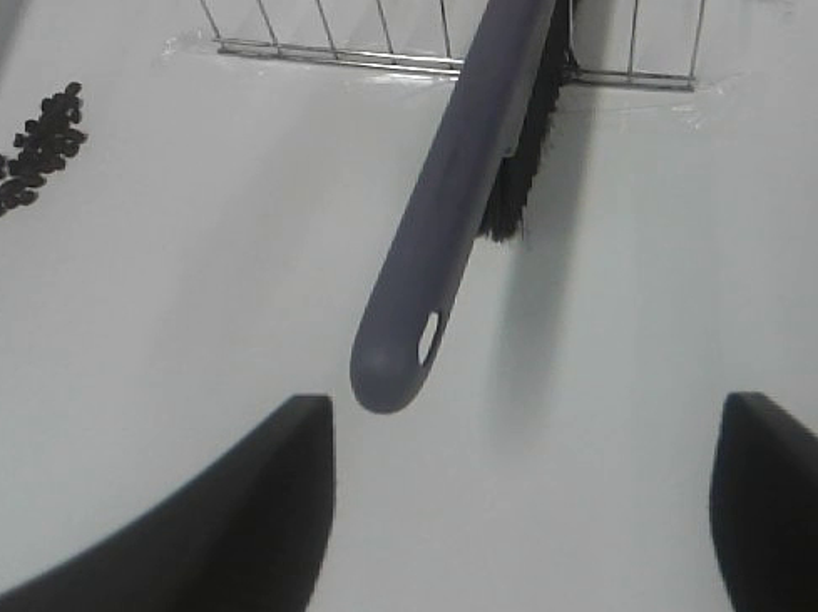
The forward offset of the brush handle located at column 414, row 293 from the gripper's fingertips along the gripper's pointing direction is 180 millimetres.
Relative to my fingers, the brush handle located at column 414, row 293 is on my left.
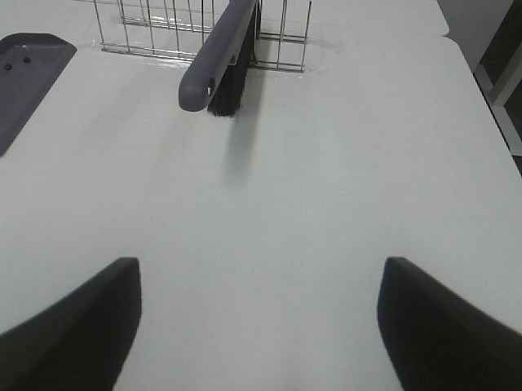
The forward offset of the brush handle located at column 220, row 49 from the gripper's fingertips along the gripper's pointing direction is 325 millimetres.
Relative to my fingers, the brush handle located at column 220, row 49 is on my left.
